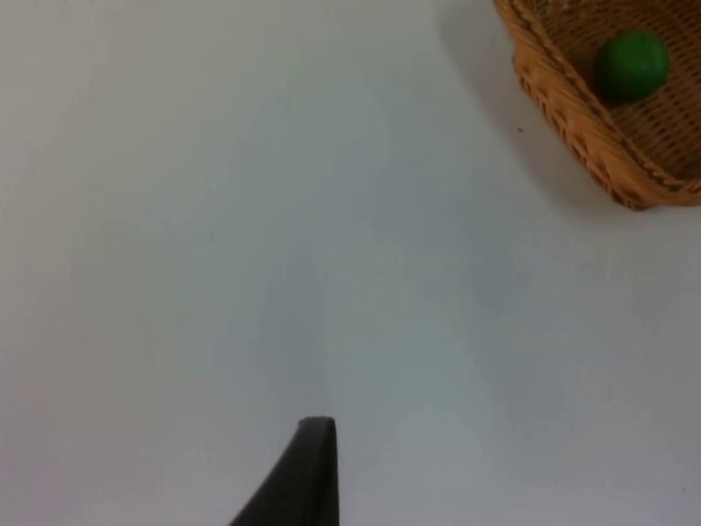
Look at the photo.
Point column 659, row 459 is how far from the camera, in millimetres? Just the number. 368
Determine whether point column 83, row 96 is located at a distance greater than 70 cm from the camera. no
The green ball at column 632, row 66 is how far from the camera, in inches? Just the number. 16.0
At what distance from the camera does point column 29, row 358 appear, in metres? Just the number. 0.368
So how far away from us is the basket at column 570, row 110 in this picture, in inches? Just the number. 15.5
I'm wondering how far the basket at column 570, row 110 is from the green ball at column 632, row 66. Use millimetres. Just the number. 52
